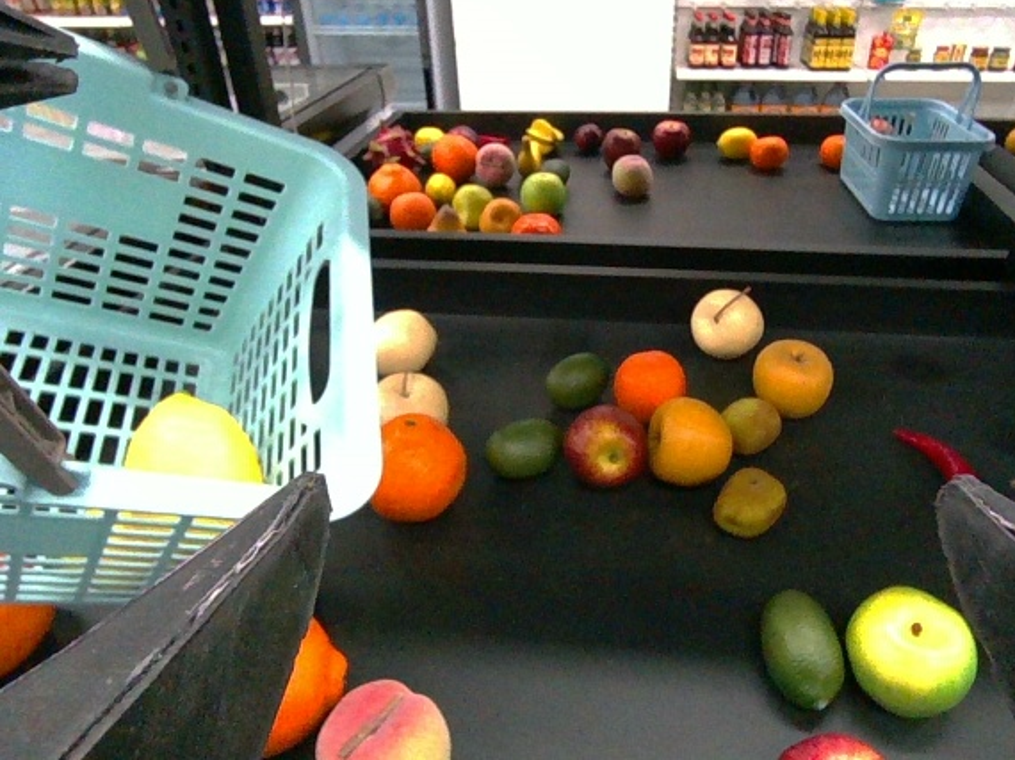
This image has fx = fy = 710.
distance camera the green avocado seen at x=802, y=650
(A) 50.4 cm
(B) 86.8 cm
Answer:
(A)
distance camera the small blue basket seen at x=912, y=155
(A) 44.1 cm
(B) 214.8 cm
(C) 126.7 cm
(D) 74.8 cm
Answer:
(C)
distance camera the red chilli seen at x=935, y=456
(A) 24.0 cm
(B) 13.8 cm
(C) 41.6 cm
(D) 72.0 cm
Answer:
(D)
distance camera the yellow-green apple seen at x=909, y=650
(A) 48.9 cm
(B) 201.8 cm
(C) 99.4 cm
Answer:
(A)
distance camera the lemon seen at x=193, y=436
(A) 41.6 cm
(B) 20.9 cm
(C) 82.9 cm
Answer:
(A)
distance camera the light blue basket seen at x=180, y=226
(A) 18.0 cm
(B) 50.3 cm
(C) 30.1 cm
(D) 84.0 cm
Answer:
(B)
